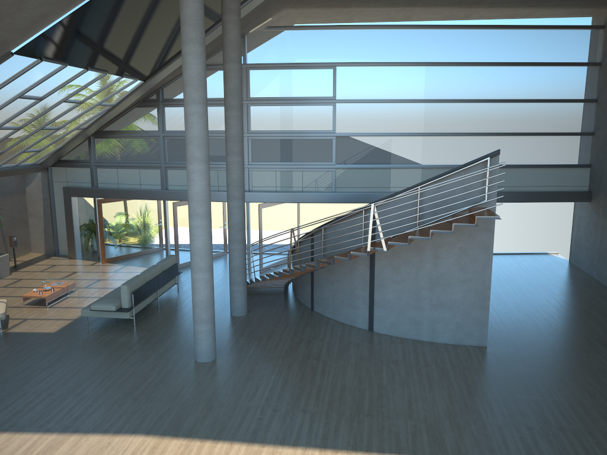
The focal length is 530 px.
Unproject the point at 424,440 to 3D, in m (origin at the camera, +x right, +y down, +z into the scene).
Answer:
(1.57, 2.77, 6.84)

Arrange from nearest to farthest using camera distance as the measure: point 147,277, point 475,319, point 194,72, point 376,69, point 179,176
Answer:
point 194,72 < point 475,319 < point 147,277 < point 376,69 < point 179,176

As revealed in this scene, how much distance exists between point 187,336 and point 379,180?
7.12m

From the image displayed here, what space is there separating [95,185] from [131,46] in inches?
253

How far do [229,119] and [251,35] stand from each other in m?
4.65

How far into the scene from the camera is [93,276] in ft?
47.9

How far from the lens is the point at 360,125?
14.4m

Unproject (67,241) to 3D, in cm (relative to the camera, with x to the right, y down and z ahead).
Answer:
(-741, 44, 1650)

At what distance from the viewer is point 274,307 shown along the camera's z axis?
1198 cm

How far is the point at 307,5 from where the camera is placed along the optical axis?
1340 cm

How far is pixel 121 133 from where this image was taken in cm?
1546

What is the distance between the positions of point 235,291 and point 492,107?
8.70 metres

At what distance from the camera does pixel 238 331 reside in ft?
34.7

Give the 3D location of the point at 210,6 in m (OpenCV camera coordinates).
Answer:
(-1.95, -4.63, 11.03)

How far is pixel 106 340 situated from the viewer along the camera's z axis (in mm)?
10110

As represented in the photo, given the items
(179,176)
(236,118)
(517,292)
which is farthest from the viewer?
(179,176)

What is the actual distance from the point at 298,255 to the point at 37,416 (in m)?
4.90

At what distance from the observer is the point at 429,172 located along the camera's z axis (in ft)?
48.2

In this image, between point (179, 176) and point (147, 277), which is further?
point (179, 176)

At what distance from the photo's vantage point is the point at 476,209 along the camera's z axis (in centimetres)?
894

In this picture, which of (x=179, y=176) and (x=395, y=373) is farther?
(x=179, y=176)

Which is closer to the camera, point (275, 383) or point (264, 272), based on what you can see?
point (275, 383)

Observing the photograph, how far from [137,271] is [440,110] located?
31.7 feet
